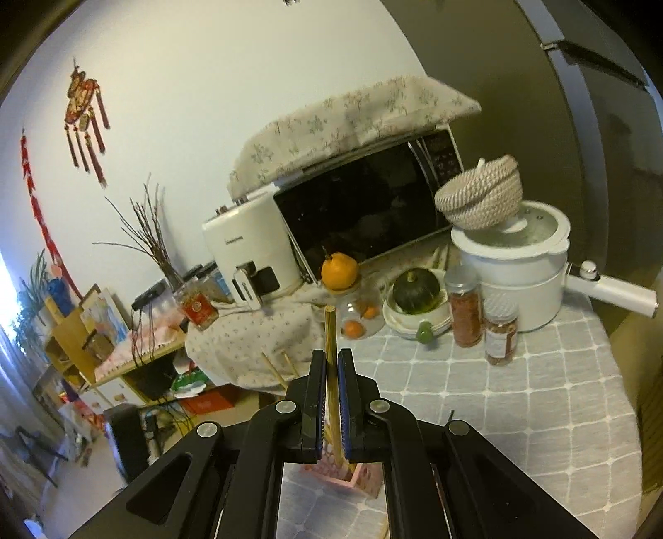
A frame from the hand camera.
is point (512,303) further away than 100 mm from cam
yep
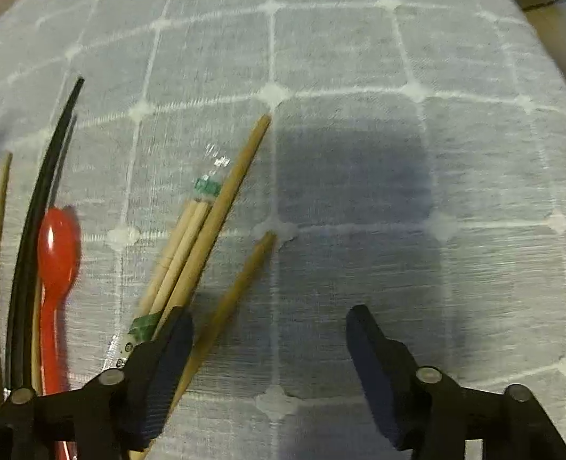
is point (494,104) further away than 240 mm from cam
nope
